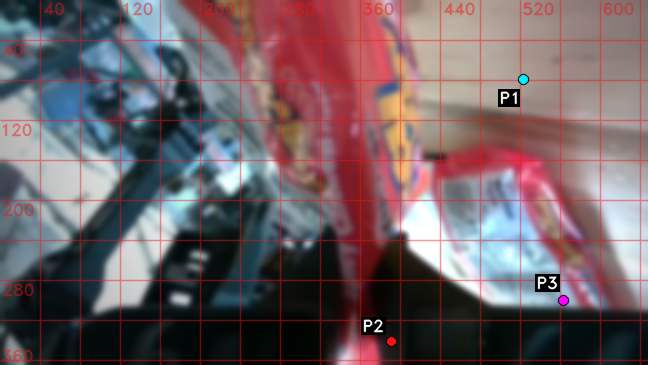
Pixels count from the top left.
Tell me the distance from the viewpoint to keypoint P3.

Looks like 20.4 cm.

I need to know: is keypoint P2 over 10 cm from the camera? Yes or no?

no

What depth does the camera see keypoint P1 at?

Estimated at 15.5 cm.

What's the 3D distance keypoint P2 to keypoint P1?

roughly 14.3 cm

